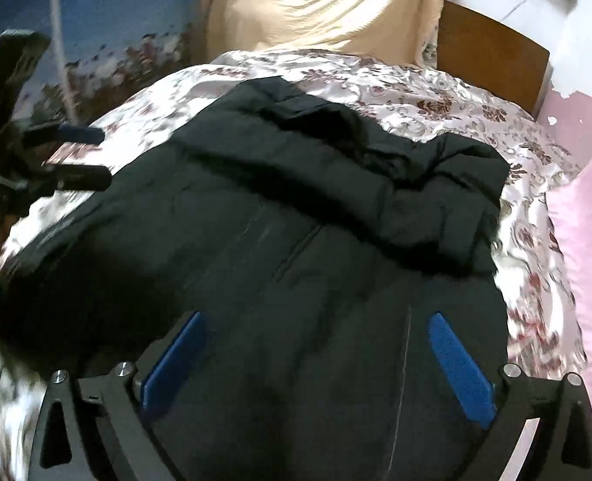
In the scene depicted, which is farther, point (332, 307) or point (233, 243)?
point (233, 243)

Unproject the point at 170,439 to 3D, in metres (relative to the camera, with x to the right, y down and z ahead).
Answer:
(-0.086, 0.131, 0.125)

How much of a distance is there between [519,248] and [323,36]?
114.2 cm

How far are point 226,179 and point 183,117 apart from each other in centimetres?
25.6

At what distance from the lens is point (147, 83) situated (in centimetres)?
89.9

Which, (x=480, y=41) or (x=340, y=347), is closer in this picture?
(x=340, y=347)

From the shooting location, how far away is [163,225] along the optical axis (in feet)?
0.869

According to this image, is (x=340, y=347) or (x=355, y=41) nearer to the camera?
(x=340, y=347)

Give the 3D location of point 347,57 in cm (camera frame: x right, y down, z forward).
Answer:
(20.9, -78.8, 93.5)

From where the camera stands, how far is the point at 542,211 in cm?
37.1

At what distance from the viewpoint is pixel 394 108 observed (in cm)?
62.7

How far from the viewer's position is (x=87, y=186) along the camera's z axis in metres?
0.136

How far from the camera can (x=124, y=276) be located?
213 millimetres

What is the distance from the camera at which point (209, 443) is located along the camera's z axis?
0.128 meters

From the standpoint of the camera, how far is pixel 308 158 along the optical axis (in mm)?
299

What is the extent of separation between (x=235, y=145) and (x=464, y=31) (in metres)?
1.572

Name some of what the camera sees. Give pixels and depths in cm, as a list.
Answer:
- floral cover (444, 103): 66.6 cm
- jacket (270, 211): 29.9 cm

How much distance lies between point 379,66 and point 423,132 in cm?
71.3
